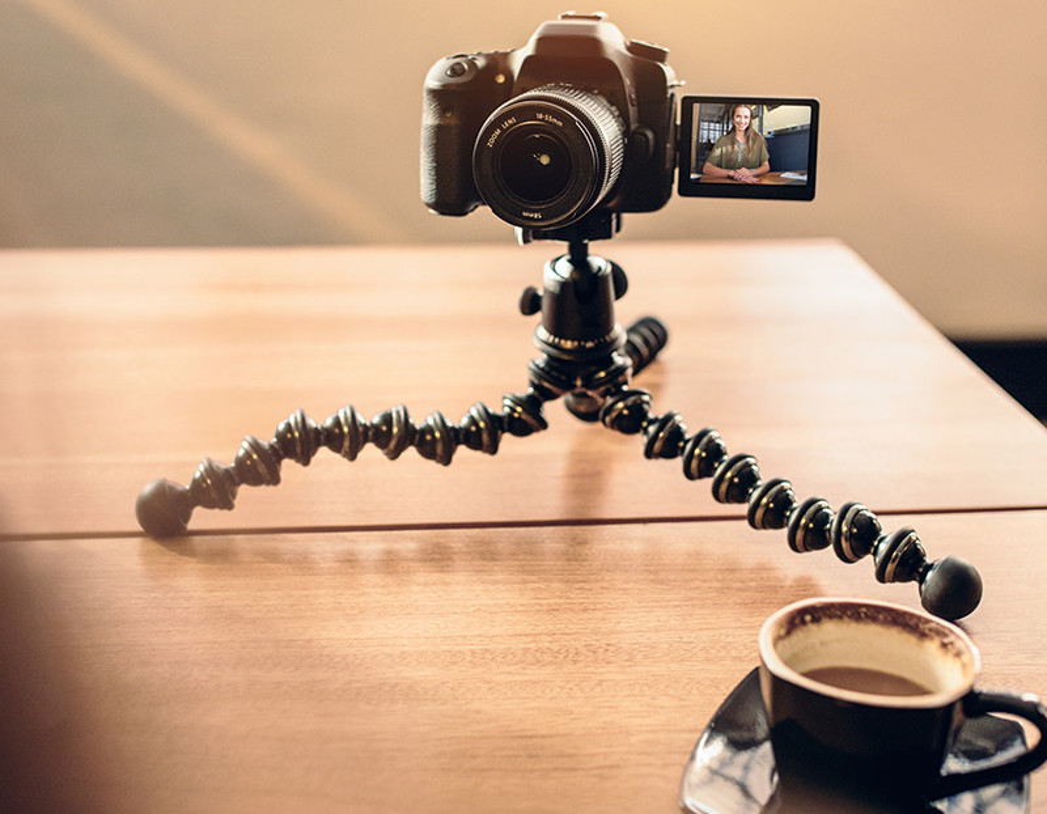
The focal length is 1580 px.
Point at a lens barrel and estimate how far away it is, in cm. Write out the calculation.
Pixel: (549, 156)
Edges: (482, 196), (617, 114)
Size in pixels = √((617 − 482)² + (196 − 114)²) = 158 px
True size ≈ 7.6 cm
Distance from the camera = focal length × true size / size in pixels = 1580 × 7.6 / 158 = 76.0 cm
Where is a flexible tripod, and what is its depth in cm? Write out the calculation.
Pixel: (586, 395)
Edges: (155, 480), (979, 579)
Size in pixels = √((979 − 155)² + (579 − 480)²) = 830 px
True size ≈ 42.4 cm
Distance from the camera = focal length × true size / size in pixels = 1580 × 42.4 / 830 = 80.7 cm
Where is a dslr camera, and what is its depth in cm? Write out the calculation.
Pixel: (579, 131)
Edges: (422, 127), (810, 139)
Size in pixels = √((810 − 422)² + (139 − 127)²) = 388 px
True size ≈ 19.7 cm
Distance from the camera = focal length × true size / size in pixels = 1580 × 19.7 / 388 = 80.2 cm
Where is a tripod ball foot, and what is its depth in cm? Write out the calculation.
Pixel: (950, 588)
Edges: (931, 611), (970, 564)
Size in pixels = √((970 − 931)² + (611 − 564)²) = 61 px
True size ≈ 2.7 cm
Distance from the camera = focal length × true size / size in pixels = 1580 × 2.7 / 61 = 69.9 cm
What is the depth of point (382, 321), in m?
1.034
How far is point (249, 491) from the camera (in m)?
0.813
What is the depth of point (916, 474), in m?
0.808
